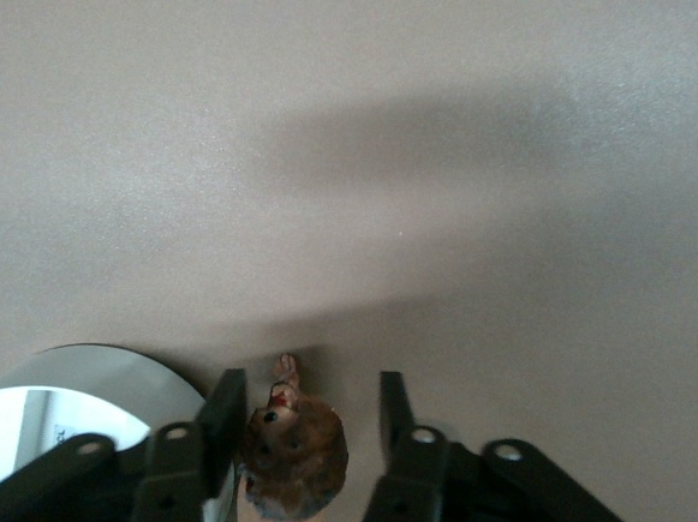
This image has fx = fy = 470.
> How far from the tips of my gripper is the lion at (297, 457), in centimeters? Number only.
2.9
